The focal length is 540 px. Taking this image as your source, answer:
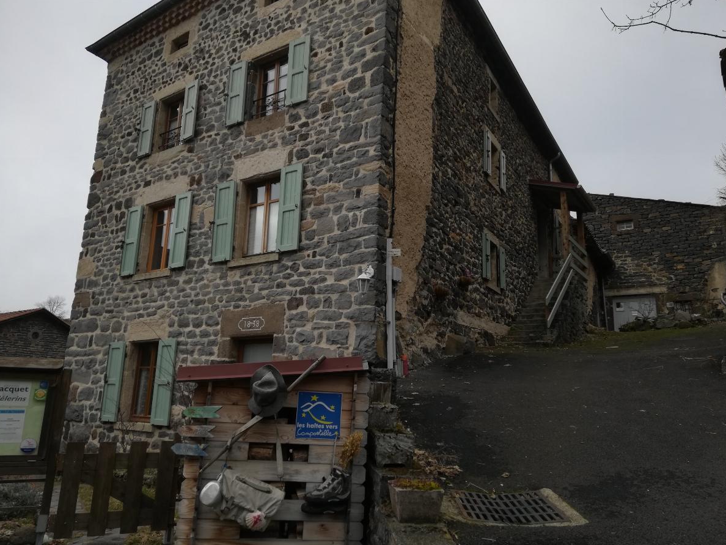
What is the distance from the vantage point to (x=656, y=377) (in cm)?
757

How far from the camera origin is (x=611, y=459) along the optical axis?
5097 millimetres

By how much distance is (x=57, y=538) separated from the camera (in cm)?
409

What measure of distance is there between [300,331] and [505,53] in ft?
28.0

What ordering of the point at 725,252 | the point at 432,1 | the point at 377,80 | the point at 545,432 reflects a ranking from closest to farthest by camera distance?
1. the point at 545,432
2. the point at 377,80
3. the point at 432,1
4. the point at 725,252

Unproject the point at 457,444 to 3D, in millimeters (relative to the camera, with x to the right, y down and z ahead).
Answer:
(992, 1804, 5705)

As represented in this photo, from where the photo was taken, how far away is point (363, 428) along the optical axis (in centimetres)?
432

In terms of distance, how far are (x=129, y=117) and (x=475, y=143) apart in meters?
7.06

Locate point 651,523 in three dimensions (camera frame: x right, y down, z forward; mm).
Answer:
(2073, 1807, 3908)

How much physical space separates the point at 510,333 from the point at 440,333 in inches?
144

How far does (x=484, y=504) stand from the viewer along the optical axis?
4.46m

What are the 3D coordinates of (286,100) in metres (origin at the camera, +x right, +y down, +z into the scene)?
(-1.20, -2.70, 8.52)

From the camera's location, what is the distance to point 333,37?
327 inches

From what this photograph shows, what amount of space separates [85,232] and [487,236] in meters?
8.15

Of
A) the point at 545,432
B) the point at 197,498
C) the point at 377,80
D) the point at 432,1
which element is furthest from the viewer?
the point at 432,1

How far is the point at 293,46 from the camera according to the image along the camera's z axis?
8.64 meters

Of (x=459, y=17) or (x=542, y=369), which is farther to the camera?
(x=459, y=17)

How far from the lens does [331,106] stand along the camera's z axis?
8.01 metres

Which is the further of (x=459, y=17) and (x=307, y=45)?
(x=459, y=17)

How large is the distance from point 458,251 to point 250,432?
6.55 metres

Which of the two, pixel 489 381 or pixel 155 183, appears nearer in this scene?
pixel 489 381

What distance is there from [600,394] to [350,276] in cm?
359

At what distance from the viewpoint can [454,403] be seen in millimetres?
6971
